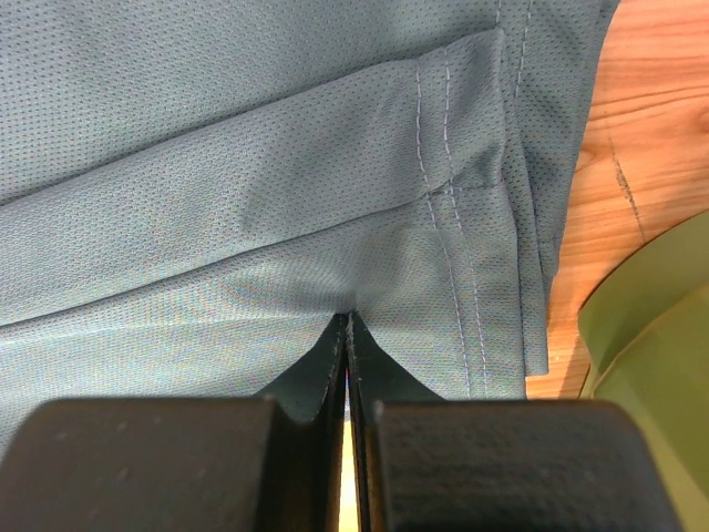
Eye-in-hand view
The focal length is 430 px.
How far would I have to move to get from the olive-green basket at column 654, row 321 to the double-stitched hem at column 441, row 166 in a straight line (millimetres)?
74
I'd like to know the distance between the dark grey t-shirt at column 222, row 166 and the point at column 294, row 269. Give it in millimetres.
38
Which is at a greater distance from the camera, the dark grey t-shirt at column 222, row 166 or the point at column 554, row 274?
point at column 554, row 274
